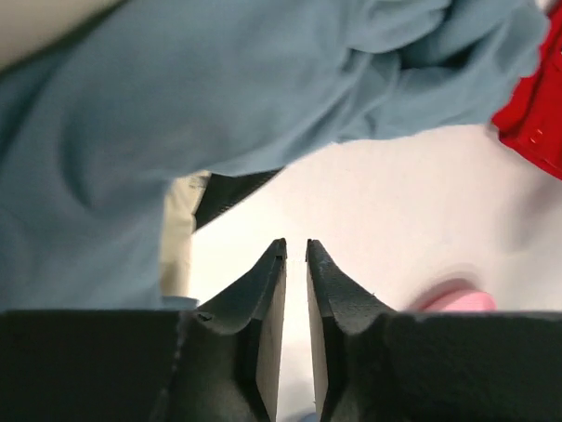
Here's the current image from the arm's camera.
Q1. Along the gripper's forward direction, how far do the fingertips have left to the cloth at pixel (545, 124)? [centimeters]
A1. I'd say 21cm.

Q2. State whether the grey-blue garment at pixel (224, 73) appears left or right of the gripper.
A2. Confirmed: left.

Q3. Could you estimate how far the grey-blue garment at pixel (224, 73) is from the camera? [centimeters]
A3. 11cm or so.

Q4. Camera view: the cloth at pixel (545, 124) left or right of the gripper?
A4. Right, I think.

